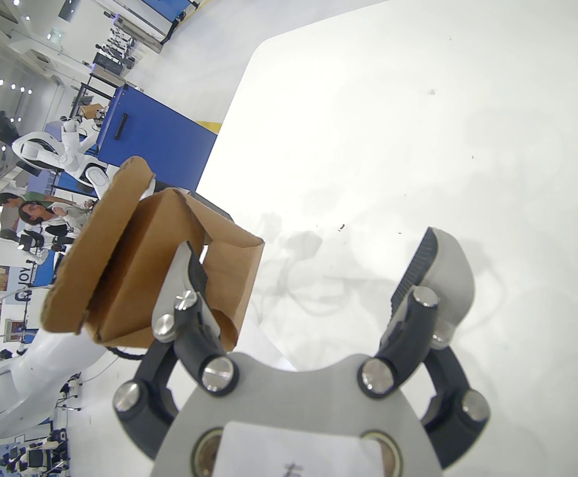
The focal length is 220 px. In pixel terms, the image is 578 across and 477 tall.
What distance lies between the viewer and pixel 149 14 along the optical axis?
3.993 metres

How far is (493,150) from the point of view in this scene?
220 mm

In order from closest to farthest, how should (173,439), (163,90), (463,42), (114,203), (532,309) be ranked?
(173,439)
(114,203)
(532,309)
(463,42)
(163,90)

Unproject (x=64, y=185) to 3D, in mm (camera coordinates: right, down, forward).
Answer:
(-2680, -480, 2276)

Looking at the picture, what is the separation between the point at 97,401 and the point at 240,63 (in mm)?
4705

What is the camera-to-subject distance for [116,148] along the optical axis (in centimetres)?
106.0

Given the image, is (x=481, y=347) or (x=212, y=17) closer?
(x=481, y=347)

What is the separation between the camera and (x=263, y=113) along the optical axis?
1.612 feet

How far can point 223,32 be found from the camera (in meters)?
2.766

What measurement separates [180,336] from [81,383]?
5.516m

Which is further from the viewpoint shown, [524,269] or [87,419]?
[87,419]

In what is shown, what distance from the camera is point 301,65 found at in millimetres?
446

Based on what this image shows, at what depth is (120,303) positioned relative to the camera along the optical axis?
0.344 feet

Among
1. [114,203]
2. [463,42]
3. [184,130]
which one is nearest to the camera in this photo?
[114,203]

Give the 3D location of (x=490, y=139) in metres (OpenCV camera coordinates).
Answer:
(0.203, -0.093, 0.223)

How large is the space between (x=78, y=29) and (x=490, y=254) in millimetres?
7080

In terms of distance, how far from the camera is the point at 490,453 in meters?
0.166

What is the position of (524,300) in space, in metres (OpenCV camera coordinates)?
(0.197, 0.064, 0.181)

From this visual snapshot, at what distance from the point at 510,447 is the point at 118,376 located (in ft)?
12.181

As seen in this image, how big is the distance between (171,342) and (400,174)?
285 mm

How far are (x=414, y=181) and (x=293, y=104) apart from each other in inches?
11.72

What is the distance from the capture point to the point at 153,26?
4118 mm

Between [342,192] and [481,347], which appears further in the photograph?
[342,192]
